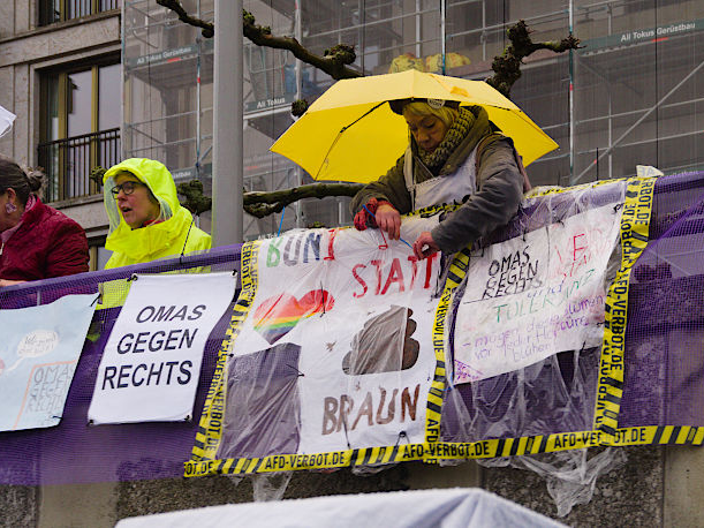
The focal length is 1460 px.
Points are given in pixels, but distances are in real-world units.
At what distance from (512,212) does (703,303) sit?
943mm

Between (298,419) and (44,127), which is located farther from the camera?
(44,127)

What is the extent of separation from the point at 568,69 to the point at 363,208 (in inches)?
442

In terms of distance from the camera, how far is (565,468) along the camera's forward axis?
5269 millimetres

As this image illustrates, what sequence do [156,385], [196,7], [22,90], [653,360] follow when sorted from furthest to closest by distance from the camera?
[22,90], [196,7], [156,385], [653,360]

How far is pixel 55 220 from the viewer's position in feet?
25.5

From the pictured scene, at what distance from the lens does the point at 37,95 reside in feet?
84.6

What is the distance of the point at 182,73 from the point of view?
2259cm

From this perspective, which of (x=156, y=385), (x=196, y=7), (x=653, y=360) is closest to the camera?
(x=653, y=360)

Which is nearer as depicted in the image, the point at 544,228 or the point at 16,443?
the point at 544,228

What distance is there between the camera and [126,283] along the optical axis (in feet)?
23.3

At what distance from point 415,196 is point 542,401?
139cm

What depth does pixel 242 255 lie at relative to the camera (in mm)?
6795

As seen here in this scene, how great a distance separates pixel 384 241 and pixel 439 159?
1.41 ft

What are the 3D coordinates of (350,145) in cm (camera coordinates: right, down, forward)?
(-1, -59, 729)

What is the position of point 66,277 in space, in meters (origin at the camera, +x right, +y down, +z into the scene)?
(-1.43, 0.07, 7.32)

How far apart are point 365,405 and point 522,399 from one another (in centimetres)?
74

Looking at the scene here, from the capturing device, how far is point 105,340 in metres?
6.99

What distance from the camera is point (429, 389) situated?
567 cm

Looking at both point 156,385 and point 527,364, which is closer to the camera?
point 527,364

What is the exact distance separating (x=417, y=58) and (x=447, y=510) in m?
15.7

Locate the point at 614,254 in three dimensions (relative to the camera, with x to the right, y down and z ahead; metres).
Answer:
(0.99, -0.04, 5.48)

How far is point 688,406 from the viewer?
5.11 m
